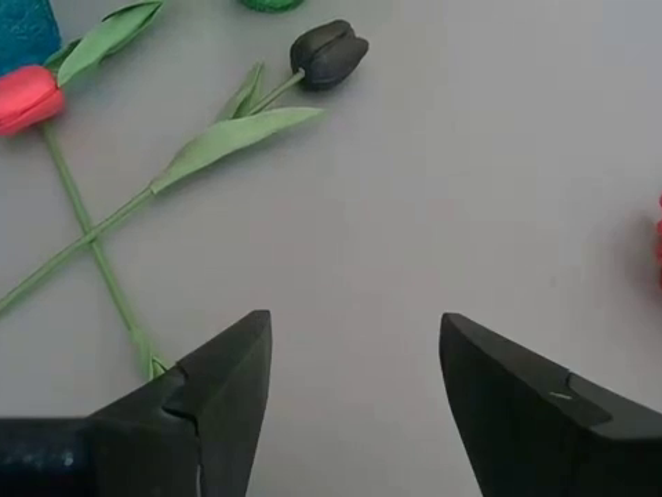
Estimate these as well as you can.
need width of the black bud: about 0.04 metres
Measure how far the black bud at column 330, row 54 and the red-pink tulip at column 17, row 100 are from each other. about 0.17 metres
